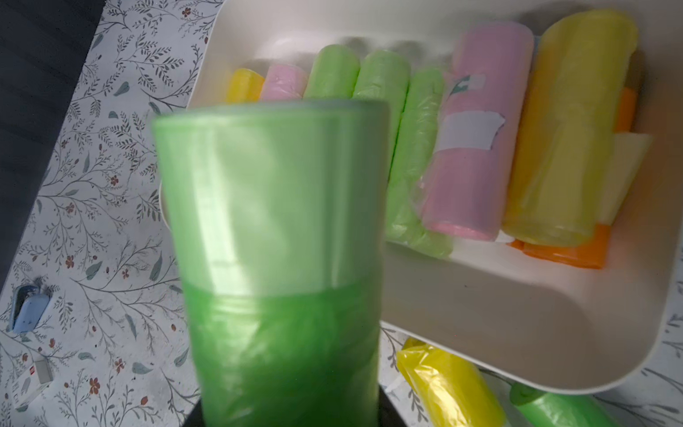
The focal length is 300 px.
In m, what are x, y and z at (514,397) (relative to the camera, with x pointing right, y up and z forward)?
(0.123, -0.125, 0.237)

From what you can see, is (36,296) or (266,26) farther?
(36,296)

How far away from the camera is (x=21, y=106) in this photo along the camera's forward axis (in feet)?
1.36

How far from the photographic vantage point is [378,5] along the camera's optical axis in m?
0.28

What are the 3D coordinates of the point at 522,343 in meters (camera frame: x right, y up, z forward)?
(0.129, -0.089, 0.239)

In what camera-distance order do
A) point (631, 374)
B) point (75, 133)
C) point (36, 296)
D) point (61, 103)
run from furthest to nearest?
point (61, 103), point (75, 133), point (36, 296), point (631, 374)

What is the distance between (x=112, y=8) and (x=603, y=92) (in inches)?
24.93

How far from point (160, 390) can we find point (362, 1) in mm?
432

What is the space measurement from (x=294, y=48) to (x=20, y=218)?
1.792 feet

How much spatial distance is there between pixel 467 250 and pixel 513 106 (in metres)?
0.11

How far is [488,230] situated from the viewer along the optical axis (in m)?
0.20

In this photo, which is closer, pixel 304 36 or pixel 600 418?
pixel 600 418

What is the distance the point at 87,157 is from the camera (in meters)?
0.40

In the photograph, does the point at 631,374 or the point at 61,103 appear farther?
the point at 61,103

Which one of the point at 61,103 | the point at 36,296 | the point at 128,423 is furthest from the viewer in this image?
the point at 61,103

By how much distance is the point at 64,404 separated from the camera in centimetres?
33.2

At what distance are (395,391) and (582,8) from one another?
309 mm

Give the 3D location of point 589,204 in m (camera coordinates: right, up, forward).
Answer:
(0.137, 0.005, 0.191)

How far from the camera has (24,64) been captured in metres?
0.41

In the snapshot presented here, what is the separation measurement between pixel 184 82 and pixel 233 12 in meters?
0.14

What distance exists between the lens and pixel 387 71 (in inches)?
10.44

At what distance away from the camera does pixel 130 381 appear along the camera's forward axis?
0.32 metres

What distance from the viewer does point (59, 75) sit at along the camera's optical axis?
455 mm
